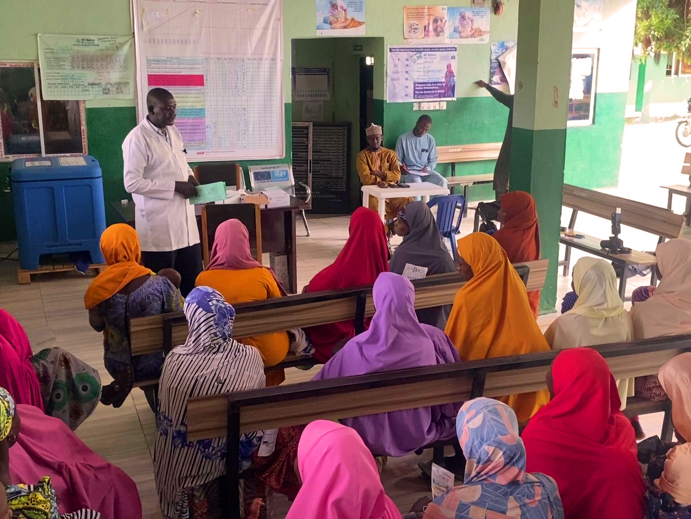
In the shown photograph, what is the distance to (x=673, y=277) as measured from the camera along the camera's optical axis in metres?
3.51

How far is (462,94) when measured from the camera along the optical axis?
9543 millimetres

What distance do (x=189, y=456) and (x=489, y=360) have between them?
122cm

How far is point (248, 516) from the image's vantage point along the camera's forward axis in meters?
2.72

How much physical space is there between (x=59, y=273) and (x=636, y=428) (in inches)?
208

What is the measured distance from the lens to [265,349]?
11.8 feet

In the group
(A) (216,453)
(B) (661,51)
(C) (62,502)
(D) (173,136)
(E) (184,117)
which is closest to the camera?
(C) (62,502)

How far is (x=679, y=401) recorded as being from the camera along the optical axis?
2299mm

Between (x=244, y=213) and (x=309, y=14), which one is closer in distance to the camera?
(x=244, y=213)

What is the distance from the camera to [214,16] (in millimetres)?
7642

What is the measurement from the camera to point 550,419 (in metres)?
2.29

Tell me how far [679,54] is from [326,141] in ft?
18.2

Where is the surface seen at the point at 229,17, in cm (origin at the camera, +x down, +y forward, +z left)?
(-254, 770, 122)

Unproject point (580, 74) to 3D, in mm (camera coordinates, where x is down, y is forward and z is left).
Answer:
(-2547, 10182, -3243)

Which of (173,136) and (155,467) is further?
(173,136)

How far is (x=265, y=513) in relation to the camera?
9.52ft

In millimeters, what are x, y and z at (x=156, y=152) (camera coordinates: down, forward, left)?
(-720, 4928, 1270)

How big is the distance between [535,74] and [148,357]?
350cm

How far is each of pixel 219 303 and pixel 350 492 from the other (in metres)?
1.19

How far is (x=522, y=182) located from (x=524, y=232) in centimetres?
105

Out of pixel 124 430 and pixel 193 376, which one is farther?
pixel 124 430

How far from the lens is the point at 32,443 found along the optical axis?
2317mm

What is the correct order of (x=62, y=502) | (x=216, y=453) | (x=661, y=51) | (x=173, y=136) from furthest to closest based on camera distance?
(x=661, y=51) → (x=173, y=136) → (x=216, y=453) → (x=62, y=502)
